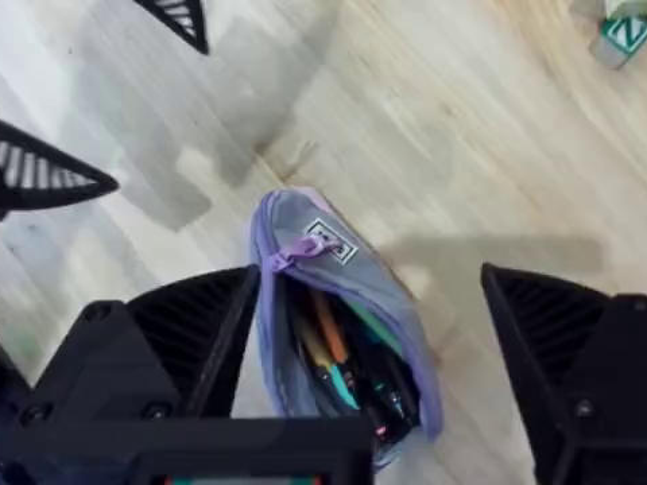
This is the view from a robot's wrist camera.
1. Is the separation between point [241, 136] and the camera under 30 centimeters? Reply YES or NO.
NO
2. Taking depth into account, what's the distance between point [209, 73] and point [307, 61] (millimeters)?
87 millimeters
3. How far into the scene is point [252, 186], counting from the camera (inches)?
16.9 inches
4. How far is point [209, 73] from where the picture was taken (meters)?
0.438 meters
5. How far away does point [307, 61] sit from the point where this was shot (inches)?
16.7 inches
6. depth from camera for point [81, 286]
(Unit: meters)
0.453 meters
